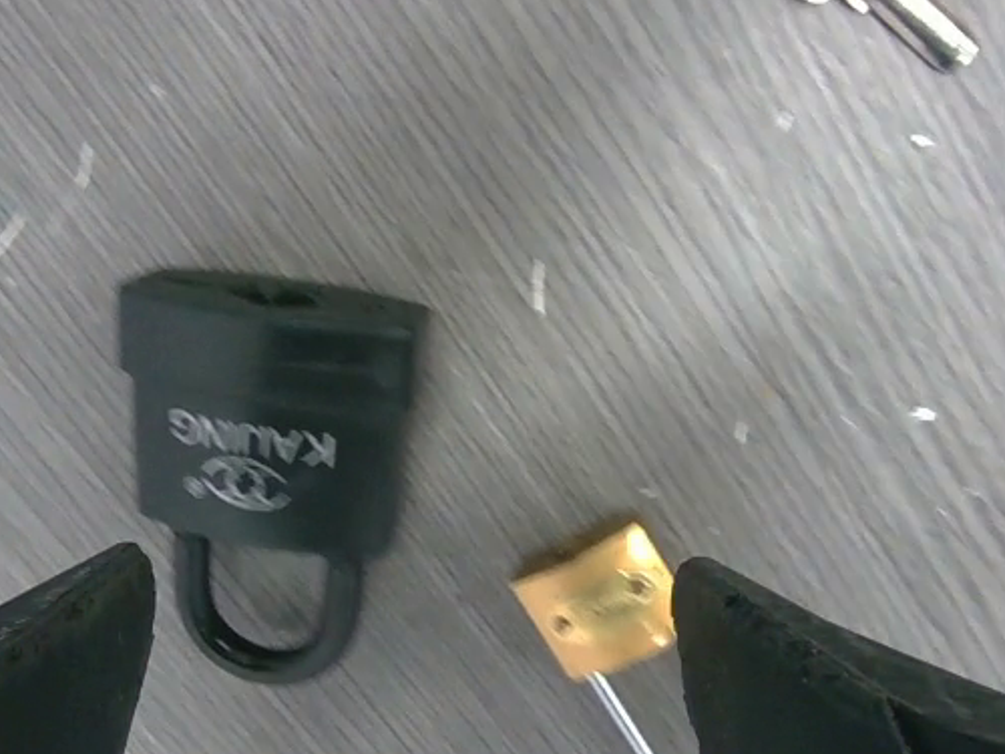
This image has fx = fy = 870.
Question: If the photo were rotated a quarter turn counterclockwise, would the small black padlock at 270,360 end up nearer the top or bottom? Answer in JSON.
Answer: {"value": "bottom"}

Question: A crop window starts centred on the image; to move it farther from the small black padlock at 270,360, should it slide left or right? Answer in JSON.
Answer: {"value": "right"}

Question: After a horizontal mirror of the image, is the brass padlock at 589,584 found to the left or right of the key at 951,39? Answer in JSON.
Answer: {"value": "right"}

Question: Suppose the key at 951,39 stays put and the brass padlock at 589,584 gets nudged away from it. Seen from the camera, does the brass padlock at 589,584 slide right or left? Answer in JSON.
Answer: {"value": "left"}

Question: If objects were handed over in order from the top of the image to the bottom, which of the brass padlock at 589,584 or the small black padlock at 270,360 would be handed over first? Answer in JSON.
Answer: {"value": "the small black padlock"}

